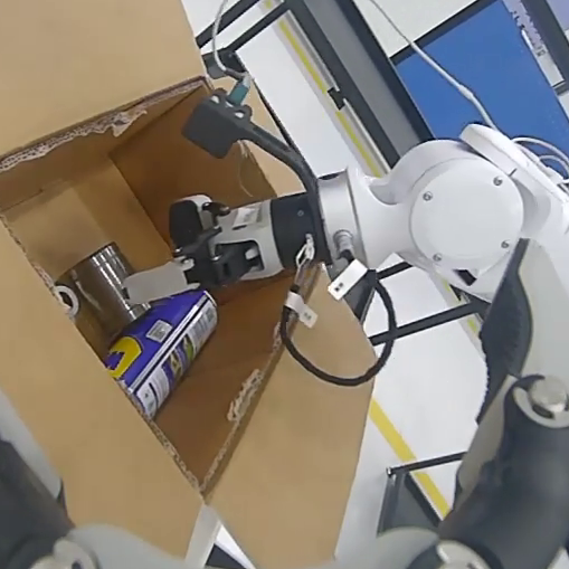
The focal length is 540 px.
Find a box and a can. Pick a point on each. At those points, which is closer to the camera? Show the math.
Box: pixel (59, 65), depth ≈ 34.9 cm
Can: pixel (149, 360), depth ≈ 44.5 cm
Compare the depths: 34.9 < 44.5
Closer to the camera: box
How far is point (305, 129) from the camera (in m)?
2.806
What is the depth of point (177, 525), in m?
0.284
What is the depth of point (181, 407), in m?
0.438
